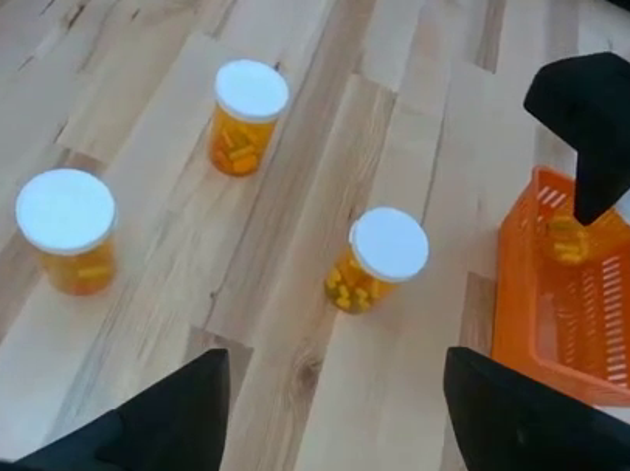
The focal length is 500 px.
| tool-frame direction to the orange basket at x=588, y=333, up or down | down |
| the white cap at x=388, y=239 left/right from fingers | 4 centimeters right |
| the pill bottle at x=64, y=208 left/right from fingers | 12 centimeters left |
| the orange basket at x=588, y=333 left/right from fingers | 21 centimeters right |
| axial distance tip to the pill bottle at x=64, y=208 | 14 centimeters |
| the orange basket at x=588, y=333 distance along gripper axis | 25 centimeters |
